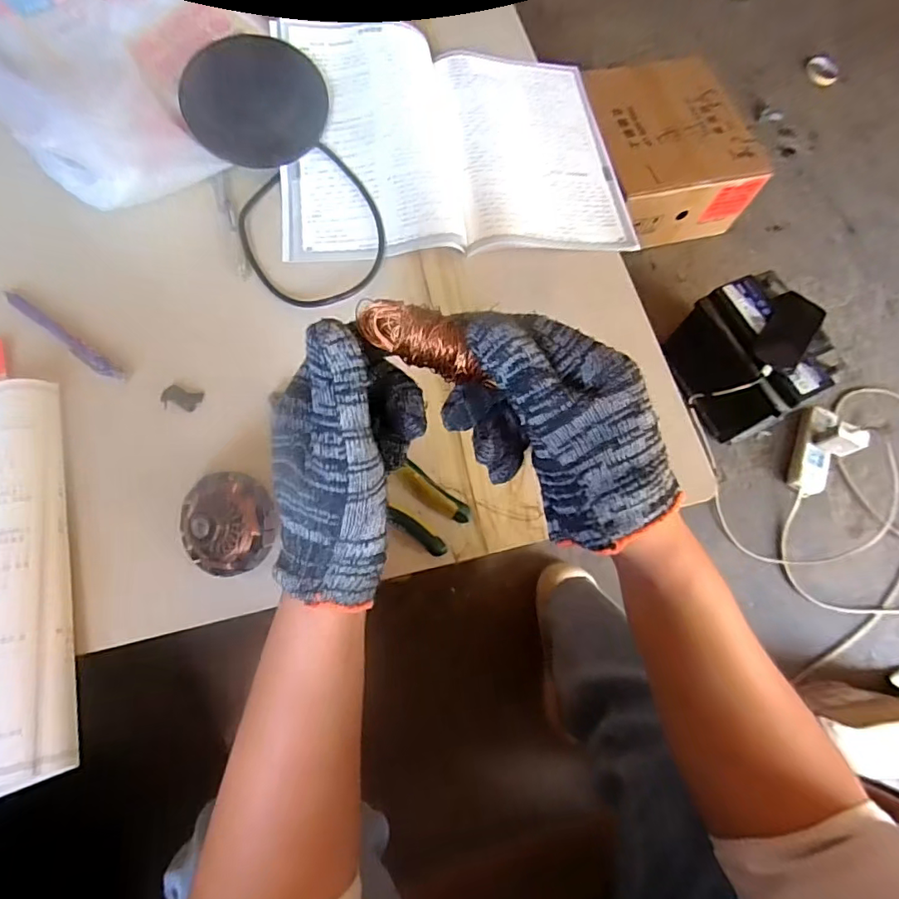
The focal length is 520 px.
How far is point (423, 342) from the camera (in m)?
0.236
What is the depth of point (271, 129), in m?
0.491
